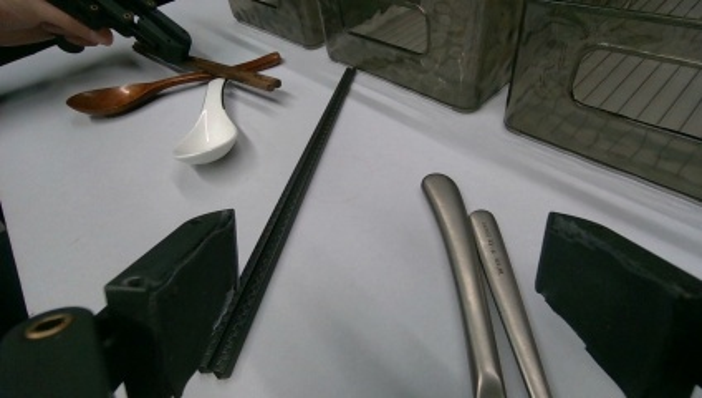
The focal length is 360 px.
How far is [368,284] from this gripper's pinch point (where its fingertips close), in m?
0.062

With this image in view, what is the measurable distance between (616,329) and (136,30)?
15.00 inches

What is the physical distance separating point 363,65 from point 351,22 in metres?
0.033

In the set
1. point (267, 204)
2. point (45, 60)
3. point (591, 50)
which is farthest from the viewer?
point (45, 60)

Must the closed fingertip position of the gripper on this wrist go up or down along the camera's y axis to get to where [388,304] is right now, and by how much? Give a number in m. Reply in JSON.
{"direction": "down", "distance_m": 0.039}

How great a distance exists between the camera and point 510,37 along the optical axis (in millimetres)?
221

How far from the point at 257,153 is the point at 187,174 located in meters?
0.048

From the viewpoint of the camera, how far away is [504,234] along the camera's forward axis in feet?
0.560

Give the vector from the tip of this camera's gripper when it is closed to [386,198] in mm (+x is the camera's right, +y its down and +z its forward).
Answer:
(11, -7, 86)

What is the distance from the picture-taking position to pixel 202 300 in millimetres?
76

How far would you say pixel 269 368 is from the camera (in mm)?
147

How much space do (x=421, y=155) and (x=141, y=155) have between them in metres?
0.203

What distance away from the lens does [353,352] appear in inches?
5.74

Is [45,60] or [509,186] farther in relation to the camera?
[45,60]

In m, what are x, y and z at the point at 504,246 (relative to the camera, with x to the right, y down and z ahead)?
(0.070, 0.022, 0.164)

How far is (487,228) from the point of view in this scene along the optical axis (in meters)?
0.171

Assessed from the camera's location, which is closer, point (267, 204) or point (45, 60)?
point (267, 204)

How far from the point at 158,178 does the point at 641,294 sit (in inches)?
10.17

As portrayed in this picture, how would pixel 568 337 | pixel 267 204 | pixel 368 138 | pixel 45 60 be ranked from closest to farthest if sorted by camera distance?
pixel 568 337, pixel 267 204, pixel 368 138, pixel 45 60

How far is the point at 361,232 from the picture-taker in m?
0.185

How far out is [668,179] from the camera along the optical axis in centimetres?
17.0

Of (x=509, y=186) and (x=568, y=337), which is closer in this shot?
(x=568, y=337)

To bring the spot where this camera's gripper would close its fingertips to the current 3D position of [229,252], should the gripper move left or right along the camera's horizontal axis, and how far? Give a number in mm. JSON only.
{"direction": "left", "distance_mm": 38}

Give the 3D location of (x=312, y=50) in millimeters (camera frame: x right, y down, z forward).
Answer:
(-36, -138, 334)

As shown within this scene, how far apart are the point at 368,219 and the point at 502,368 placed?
0.298 feet

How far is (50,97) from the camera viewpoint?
357 mm

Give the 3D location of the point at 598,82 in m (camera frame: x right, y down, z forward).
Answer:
(0.164, -0.077, 0.236)
